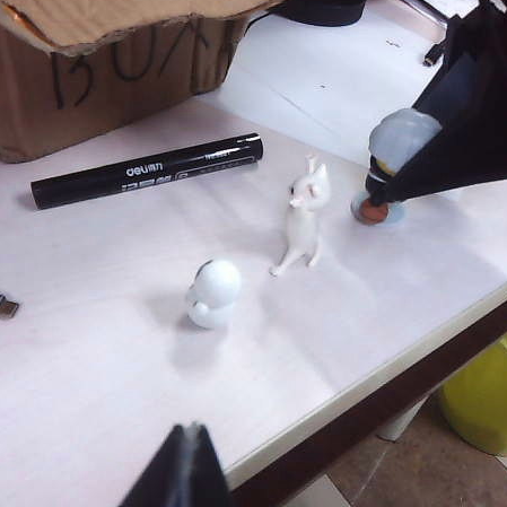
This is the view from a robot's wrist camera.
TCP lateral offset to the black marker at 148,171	Left: 2 in.
